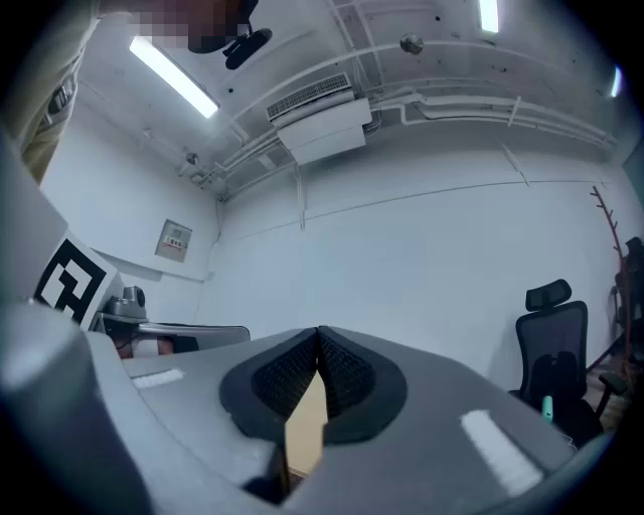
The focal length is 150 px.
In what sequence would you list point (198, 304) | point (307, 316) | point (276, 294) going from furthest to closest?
point (198, 304) → point (276, 294) → point (307, 316)

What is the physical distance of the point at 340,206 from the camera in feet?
5.211

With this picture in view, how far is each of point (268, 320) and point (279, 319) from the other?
156 millimetres

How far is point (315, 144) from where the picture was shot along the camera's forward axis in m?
1.470

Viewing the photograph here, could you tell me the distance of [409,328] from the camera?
0.981 metres

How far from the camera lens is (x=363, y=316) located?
115.3 cm

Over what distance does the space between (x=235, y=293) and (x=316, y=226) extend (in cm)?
139.1

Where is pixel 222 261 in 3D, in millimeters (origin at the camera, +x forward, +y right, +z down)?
(2241, -1597, 114)

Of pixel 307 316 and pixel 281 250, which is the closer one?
pixel 307 316

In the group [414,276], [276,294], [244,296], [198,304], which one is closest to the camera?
[414,276]

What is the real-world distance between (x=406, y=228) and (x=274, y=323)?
157.5 cm

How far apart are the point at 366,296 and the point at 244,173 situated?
251.3 cm

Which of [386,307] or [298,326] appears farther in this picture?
[298,326]

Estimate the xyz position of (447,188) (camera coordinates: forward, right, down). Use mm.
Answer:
(1139, 1202, -623)

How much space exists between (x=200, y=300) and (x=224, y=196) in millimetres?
1986

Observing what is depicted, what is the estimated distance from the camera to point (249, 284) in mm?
1811

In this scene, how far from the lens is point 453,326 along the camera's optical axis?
0.842 metres

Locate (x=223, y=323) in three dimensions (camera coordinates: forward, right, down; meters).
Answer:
(1.805, -1.345, 0.965)

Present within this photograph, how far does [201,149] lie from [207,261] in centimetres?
181.1

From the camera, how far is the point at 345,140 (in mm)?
1410

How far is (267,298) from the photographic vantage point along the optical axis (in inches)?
63.92

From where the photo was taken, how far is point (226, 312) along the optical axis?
1838 millimetres

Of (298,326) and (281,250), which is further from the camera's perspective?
(281,250)
